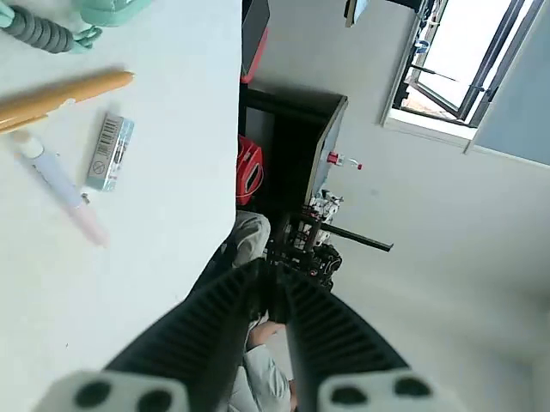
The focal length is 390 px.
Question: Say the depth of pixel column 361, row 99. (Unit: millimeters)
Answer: 2344 millimeters

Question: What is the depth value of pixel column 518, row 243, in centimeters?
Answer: 284.3 centimeters

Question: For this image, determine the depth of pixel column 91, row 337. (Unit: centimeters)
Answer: 44.1 centimeters

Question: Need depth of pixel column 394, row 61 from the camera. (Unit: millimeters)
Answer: 2165 millimeters

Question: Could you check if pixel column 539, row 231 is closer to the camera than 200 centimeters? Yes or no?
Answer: no

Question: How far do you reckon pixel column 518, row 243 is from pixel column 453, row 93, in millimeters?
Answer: 1308 millimeters

